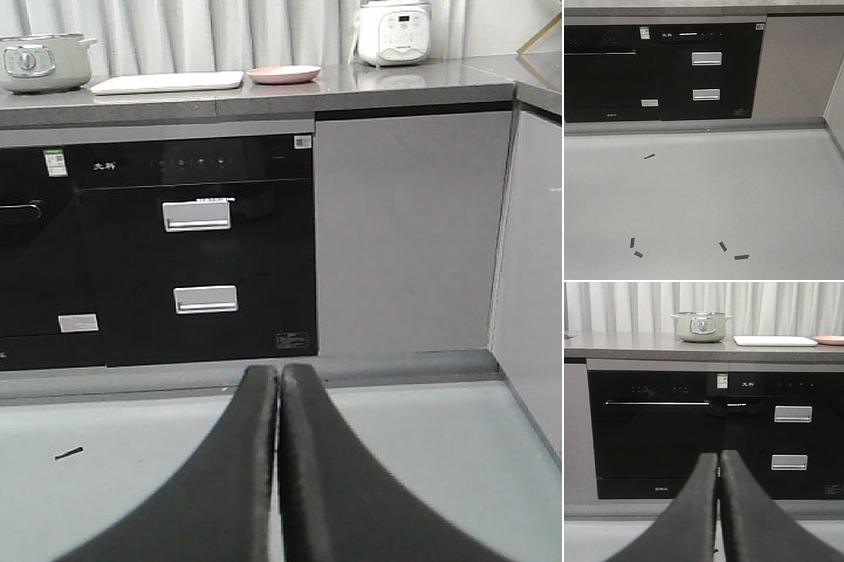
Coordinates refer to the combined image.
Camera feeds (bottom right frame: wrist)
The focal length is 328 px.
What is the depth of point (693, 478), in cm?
9.7
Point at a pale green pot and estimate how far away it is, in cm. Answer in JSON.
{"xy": [702, 326], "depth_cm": 151.0}
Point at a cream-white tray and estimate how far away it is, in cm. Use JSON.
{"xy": [776, 340], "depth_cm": 164.5}
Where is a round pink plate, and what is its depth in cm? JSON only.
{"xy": [834, 340], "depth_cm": 153.2}
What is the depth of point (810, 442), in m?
1.501
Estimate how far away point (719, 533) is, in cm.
150.8
